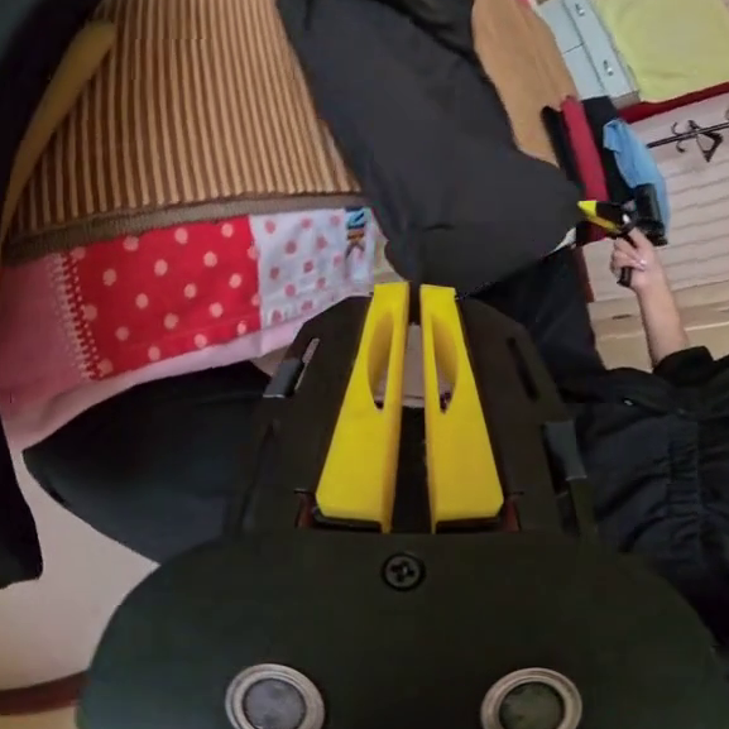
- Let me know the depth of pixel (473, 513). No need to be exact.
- Its depth is about 6 centimeters.
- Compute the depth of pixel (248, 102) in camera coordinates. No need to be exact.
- The depth is 24 centimeters.
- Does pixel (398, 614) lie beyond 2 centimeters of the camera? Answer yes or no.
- Yes
